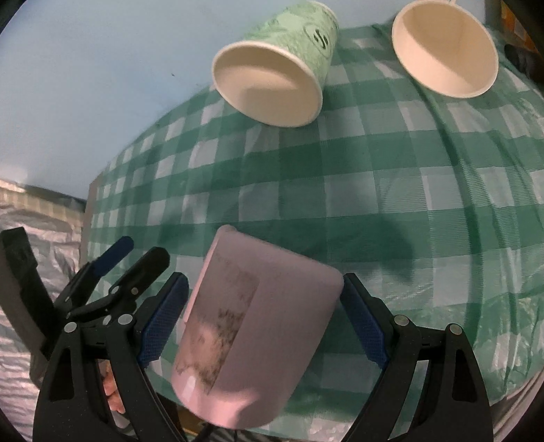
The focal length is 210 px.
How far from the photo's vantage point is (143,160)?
26.7cm

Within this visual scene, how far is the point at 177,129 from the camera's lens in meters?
0.241

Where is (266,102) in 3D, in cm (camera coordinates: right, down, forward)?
(-0.5, -10.4, 16.8)

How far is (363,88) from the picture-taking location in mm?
143

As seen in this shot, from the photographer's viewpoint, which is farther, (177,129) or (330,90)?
(177,129)

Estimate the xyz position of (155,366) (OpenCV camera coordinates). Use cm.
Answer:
(-13.2, 16.9, 17.8)

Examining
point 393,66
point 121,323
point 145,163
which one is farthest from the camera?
point 145,163

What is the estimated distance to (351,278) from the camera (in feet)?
0.330

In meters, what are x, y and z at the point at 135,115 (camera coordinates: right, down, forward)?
(-0.212, -0.166, 0.257)

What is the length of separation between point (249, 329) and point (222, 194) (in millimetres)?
123

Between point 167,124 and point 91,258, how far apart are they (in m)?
0.300

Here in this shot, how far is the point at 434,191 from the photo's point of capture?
0.108 m

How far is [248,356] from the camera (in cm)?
8.2

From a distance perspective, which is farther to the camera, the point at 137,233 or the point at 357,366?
the point at 137,233

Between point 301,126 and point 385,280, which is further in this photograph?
point 301,126

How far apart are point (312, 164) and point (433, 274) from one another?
0.367 feet

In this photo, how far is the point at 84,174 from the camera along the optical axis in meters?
0.363

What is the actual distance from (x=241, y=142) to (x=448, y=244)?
18.2cm

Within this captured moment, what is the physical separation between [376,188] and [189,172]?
0.177 metres

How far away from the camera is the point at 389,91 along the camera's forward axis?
132 mm

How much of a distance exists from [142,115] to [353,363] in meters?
0.392

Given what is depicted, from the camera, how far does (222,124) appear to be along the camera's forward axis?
203mm

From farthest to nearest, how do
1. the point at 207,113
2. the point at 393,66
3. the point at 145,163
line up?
the point at 145,163
the point at 207,113
the point at 393,66
